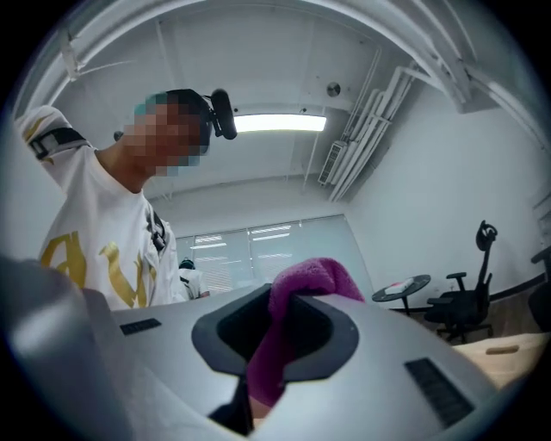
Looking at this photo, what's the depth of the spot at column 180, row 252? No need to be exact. approximately 2.2 m
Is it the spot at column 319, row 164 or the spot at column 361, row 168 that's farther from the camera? the spot at column 319, row 164
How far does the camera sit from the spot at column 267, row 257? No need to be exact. approximately 2.3 m
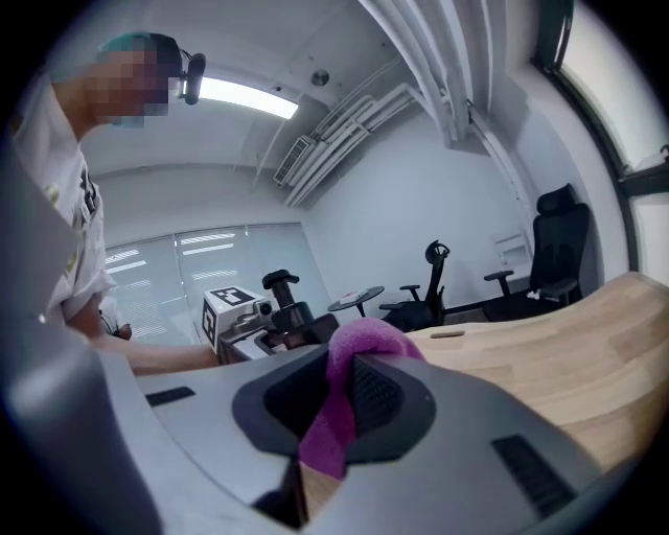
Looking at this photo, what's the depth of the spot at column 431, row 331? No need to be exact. approximately 0.5 m
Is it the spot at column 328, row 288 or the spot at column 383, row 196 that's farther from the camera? the spot at column 328, row 288
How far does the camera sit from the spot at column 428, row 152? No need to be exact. approximately 1.5 m
